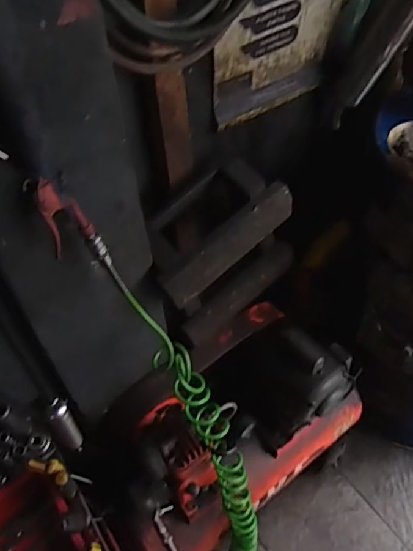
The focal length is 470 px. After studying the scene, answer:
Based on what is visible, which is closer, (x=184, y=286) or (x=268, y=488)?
(x=184, y=286)

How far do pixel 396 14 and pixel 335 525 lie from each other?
119.0 cm

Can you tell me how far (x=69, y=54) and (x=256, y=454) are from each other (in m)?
0.98

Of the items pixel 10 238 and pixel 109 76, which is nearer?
pixel 109 76

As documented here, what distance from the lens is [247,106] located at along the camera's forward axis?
85.8 cm

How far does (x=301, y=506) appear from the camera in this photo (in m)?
1.29

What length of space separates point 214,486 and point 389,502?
54.3 cm

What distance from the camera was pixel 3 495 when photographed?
0.82 metres

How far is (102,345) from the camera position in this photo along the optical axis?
884 mm

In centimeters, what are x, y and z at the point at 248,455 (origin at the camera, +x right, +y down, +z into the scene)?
(9.7, 42.2, 116.1)

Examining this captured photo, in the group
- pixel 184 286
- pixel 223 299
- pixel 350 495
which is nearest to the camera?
pixel 184 286

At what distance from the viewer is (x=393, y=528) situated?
1.27 metres

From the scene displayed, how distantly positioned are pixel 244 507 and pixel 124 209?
672 millimetres

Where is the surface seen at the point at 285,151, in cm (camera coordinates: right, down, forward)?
(16.8, -27.0, 99.1)

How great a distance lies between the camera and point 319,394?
1.03 m

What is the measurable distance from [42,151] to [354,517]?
4.113 feet

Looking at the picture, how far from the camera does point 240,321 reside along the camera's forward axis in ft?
3.58

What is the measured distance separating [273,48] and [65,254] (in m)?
0.52

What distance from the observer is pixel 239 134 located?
885 mm

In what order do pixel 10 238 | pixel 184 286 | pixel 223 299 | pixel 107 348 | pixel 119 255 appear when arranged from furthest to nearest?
pixel 223 299
pixel 107 348
pixel 184 286
pixel 119 255
pixel 10 238

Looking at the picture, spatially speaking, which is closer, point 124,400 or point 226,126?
point 226,126

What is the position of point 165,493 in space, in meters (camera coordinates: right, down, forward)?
(-0.087, 0.447, 1.015)

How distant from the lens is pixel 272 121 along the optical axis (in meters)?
0.91
